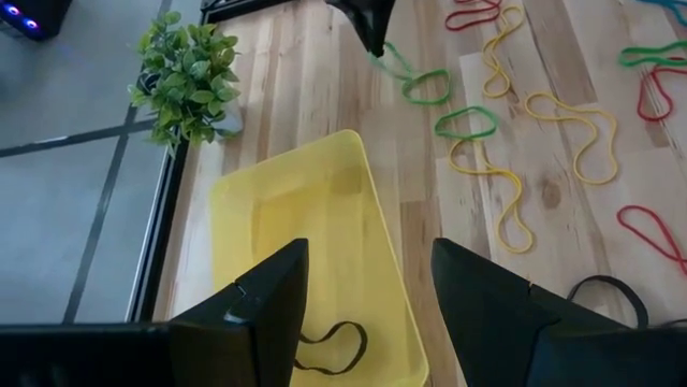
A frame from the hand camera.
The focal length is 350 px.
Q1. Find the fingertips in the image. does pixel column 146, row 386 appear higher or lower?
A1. lower

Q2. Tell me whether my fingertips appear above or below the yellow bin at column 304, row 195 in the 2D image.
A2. below

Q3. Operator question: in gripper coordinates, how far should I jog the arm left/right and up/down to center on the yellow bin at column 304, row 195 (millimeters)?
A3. 64 millimeters to the left, 92 millimeters down

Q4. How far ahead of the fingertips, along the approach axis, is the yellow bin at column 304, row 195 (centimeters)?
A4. about 31.6 centimeters

